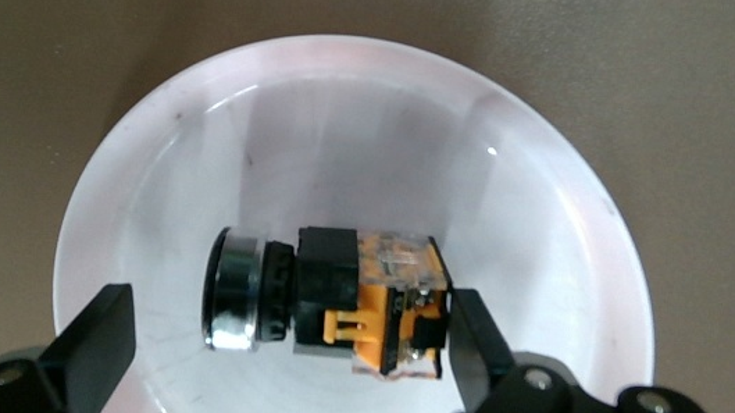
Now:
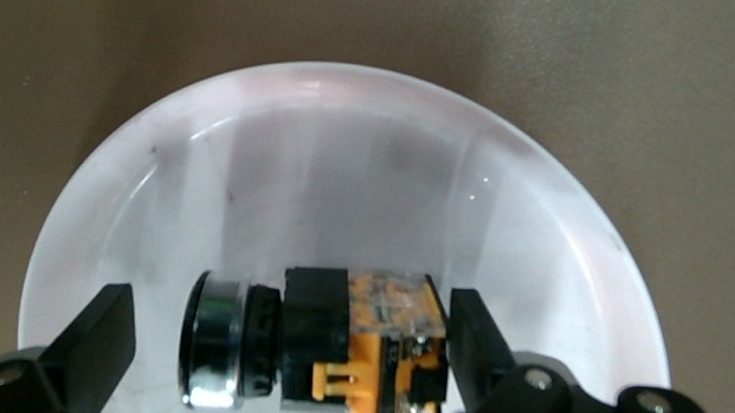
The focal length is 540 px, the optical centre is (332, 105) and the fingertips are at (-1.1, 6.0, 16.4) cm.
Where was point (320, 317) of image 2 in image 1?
[332, 271]
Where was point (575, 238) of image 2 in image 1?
[571, 204]
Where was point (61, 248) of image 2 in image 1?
[92, 208]
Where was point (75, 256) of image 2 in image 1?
[105, 215]
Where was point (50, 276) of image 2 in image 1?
[82, 234]
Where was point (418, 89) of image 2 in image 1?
[429, 62]
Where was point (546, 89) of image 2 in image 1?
[550, 65]
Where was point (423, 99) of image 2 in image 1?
[433, 72]
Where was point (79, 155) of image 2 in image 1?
[108, 120]
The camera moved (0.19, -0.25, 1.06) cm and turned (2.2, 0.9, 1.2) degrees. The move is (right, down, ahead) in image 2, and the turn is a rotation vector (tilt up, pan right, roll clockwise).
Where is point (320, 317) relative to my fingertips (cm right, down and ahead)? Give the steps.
Match in image 1: (332, 271)
Lens distortion: small
Corrected for the turn = (332, 271) rotated by (-2.2, -0.9, -1.2) degrees = (327, 294)
Disparity in y = 294 − 317 = -23 px
Pixels from centre = 294 − 105 = 189 px
Depth = (focal length × move down − pixels from centre × move ahead) / disparity = (540 × (-0.25) − 189 × 1.06) / (-23) = (-135 − 200.34) / (-23) = -335.34 / (-23) = 14.6 cm
Right of the camera = (x − centre x) × depth / focal length = (320 − 332) × 14.6 / 540 = -0.3 cm
Down from the camera = (y − centre y) × depth / focal length = (317 − 105) × 14.6 / 540 = 5.7 cm
Offset = (right, down, depth) − fingertips = (-0.3, 5.7, 14.6) − (-1.1, 6.0, 16.4) = (0.8, -0.3, -1.8) cm
Between the fingers? yes
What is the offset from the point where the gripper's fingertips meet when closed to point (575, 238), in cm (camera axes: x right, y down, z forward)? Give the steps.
Match in image 1: (571, 204)
Lens distortion: small
Corrected for the turn = (571, 204) rotated by (-2.2, -0.9, -1.2) degrees = (565, 220)
Disparity in y = 220 − 238 = -18 px
Pixels from centre = 220 − 105 = 115 px
Depth = (focal length × move down − pixels from centre × move ahead) / disparity = (540 × (-0.25) − 115 × 1.06) / (-18) = (-135 − 121.9) / (-18) = -256.9 / (-18) = 14.3 cm
Right of the camera = (x − centre x) × depth / focal length = (575 − 332) × 14.3 / 540 = 6.4 cm
Down from the camera = (y − centre y) × depth / focal length = (238 − 105) × 14.3 / 540 = 3.5 cm
Offset = (right, down, depth) − fingertips = (6.4, 3.5, 14.3) − (-1.1, 6.0, 16.4) = (7.5, -2.5, -2.1) cm
Between the fingers? no
